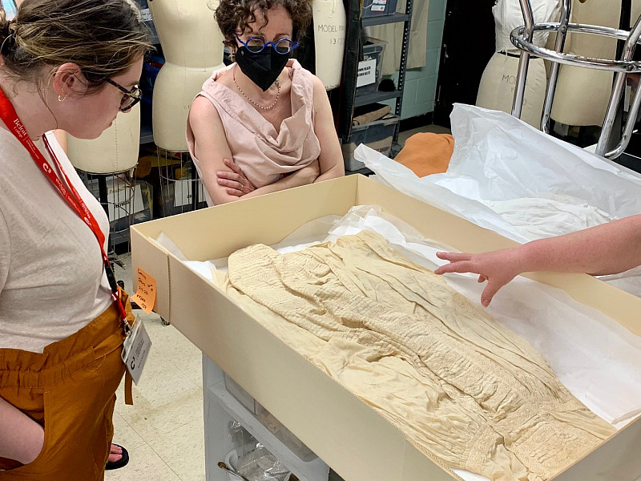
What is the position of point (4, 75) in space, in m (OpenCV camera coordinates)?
(-0.49, -0.25, 0.96)

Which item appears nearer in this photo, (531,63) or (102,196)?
(102,196)

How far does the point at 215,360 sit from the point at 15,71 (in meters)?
0.62

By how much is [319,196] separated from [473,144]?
68cm

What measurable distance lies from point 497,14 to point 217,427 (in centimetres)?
306

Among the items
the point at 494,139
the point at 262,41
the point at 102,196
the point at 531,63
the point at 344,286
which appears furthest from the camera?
the point at 531,63

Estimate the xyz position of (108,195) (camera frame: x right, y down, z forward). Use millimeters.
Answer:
(-1036, -221, 3043)

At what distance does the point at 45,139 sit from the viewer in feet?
3.79

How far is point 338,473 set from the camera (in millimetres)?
969

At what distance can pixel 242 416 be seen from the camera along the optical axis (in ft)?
4.41

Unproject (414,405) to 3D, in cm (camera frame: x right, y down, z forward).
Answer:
(16, 28, 106)

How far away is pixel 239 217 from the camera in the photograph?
156cm

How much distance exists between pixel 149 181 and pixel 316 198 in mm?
1837

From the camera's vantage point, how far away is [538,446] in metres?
1.01

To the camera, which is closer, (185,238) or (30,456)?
(30,456)

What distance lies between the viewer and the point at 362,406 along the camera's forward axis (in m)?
0.86

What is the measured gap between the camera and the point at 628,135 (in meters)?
1.69

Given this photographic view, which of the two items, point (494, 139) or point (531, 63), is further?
point (531, 63)

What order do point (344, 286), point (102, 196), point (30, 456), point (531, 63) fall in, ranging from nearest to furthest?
1. point (30, 456)
2. point (344, 286)
3. point (102, 196)
4. point (531, 63)

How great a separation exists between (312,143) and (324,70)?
162 centimetres

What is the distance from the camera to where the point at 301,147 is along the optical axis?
1.86 m

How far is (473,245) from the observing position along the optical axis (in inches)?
60.7

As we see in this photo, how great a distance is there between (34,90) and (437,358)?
83cm
